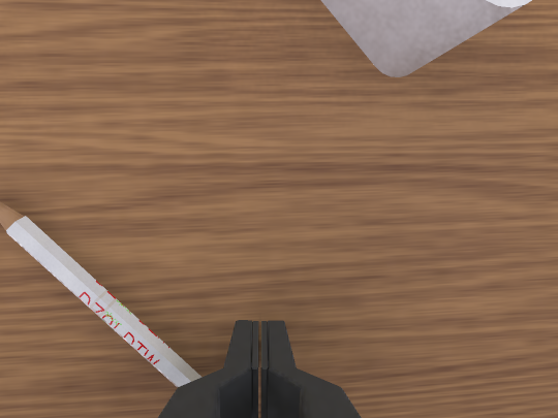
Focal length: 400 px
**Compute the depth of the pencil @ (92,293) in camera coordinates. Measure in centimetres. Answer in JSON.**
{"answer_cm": 12.3}

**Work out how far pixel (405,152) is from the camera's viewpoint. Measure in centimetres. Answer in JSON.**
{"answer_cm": 13.9}

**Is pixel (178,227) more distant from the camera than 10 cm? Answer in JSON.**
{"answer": true}

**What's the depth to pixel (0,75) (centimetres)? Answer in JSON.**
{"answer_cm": 12.2}

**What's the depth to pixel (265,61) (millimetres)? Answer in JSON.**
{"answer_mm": 131}

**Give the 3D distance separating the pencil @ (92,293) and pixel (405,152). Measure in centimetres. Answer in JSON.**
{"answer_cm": 11.2}

